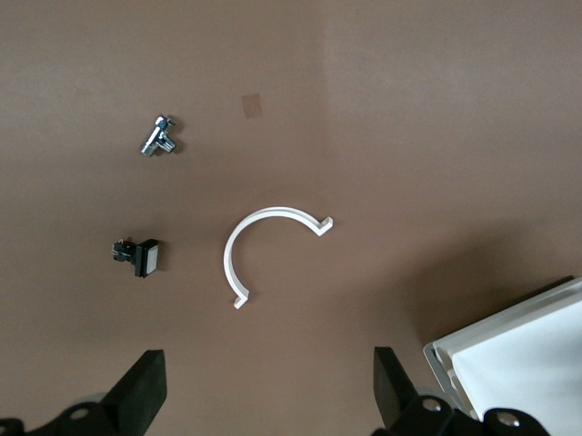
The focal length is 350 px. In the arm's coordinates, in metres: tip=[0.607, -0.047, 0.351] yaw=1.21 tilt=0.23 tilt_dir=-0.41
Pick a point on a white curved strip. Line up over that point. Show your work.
White curved strip: pixel (285, 213)
Going straight down, the gripper lands at: (289, 187)
Gap right in the image ~ -0.005 m
Gap up in the image ~ -0.033 m
Image right, in the arm's axes = (cos(yaw), sin(yaw)) = (cos(1.21), sin(1.21)) = (0.353, 0.936)
Image up, in the arm's axes = (-sin(yaw), cos(yaw)) = (-0.936, 0.353)
Move = gap right * image right + gap up * image up = -0.005 * (0.353, 0.936) + (-0.033) * (-0.936, 0.353) = (0.029, -0.016) m
Goal = tip + move = (0.607, -0.047) + (0.029, -0.016) = (0.636, -0.063) m
Length of the move = sqrt(0.029**2 + (-0.016)**2) = 0.033 m
Lined up already (within 0.02 m)? 0.033 >= 0.02, so no
